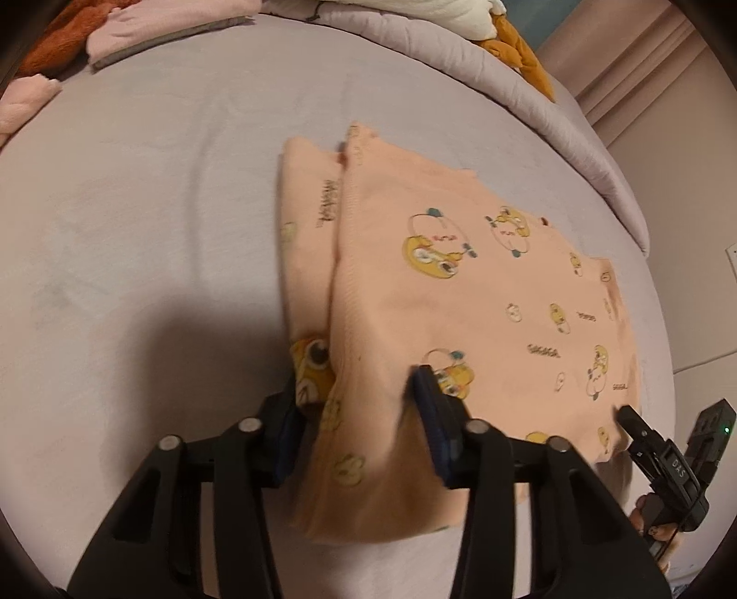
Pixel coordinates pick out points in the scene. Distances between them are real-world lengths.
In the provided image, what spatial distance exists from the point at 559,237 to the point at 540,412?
180 mm

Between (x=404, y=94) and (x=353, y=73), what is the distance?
0.206 feet

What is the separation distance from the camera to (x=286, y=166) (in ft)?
0.46

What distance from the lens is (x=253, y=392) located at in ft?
0.33

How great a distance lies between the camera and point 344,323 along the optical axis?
10.6cm

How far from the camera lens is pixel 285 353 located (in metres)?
0.11

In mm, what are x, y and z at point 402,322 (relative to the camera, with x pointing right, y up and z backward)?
(14, -9, -122)

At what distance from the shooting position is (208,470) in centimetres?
6.1

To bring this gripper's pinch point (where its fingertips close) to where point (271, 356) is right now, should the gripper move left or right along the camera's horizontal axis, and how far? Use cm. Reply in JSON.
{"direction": "left", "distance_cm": 4.0}

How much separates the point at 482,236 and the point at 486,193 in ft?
0.17

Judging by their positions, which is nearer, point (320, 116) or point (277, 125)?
point (277, 125)

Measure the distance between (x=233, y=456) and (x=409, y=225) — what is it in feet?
0.45

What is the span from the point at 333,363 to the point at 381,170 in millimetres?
124

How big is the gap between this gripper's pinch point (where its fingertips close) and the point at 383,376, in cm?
2.9

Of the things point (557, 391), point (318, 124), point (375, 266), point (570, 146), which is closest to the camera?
point (375, 266)

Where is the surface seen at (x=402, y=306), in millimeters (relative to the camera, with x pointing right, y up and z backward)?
(15, -2, -127)

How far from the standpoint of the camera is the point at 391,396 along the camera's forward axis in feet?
0.33

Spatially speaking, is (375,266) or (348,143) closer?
(375,266)

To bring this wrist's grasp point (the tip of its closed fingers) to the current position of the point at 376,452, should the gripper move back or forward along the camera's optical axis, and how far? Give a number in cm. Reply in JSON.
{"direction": "back", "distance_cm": 3.8}

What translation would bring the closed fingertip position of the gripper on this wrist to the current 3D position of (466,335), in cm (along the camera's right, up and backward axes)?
(4.8, 1.8, -0.5)

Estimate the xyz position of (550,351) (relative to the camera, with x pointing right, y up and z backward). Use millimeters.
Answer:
(120, -33, -159)

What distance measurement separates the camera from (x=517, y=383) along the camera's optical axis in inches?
5.40

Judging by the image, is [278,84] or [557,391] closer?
[557,391]

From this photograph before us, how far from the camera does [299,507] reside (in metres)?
0.09

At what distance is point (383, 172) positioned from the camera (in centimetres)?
16.3

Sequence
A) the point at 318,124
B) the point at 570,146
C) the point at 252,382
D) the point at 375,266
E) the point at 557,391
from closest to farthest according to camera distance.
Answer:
1. the point at 252,382
2. the point at 375,266
3. the point at 557,391
4. the point at 318,124
5. the point at 570,146

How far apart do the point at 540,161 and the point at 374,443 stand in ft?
1.54
